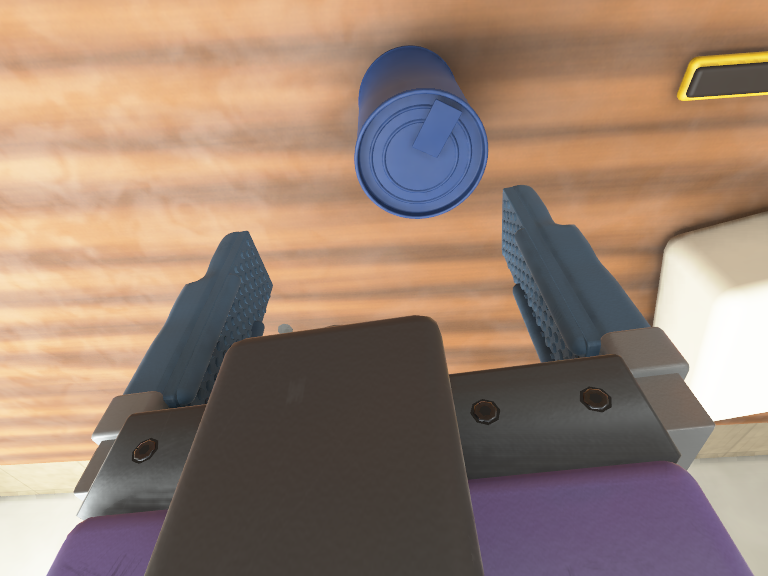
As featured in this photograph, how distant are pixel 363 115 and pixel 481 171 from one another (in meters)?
0.066

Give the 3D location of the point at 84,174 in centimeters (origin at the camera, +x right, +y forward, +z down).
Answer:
(-22.0, 29.7, -8.4)

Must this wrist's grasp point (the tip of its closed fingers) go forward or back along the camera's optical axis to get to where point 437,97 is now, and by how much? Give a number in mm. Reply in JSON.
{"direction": "forward", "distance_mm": 25}

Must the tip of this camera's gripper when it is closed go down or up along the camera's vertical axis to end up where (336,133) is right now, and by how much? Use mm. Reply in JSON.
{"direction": "up", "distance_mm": 89}

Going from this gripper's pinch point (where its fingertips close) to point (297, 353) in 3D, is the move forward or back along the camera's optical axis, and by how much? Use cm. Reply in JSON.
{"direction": "back", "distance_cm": 10.3}

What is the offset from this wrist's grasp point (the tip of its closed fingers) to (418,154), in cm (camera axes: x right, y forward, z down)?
(1.9, 4.2, -4.7)

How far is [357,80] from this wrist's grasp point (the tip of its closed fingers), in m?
0.155

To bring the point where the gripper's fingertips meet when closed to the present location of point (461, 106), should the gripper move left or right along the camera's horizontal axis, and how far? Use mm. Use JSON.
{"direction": "right", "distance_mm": 38}

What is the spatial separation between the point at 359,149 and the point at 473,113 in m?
0.056

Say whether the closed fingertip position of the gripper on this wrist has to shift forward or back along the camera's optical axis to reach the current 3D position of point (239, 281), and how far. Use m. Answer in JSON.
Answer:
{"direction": "back", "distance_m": 0.025}

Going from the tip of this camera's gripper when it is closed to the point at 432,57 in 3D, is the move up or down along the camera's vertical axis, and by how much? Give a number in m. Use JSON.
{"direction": "up", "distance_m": 0.117}

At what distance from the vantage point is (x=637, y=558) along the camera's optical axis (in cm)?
4.8

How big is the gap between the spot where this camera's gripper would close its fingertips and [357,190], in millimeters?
165

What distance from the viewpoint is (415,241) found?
0.344 m

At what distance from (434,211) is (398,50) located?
4.19 inches

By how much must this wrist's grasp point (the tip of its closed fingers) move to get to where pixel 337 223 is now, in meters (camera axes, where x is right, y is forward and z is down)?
(-0.036, 0.173, -0.034)

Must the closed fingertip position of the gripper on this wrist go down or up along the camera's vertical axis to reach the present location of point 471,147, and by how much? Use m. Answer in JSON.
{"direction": "up", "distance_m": 0.050}

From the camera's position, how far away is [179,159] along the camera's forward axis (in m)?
0.291

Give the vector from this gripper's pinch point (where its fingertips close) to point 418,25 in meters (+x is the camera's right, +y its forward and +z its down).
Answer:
(0.023, 0.084, -0.138)

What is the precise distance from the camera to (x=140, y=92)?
261 millimetres
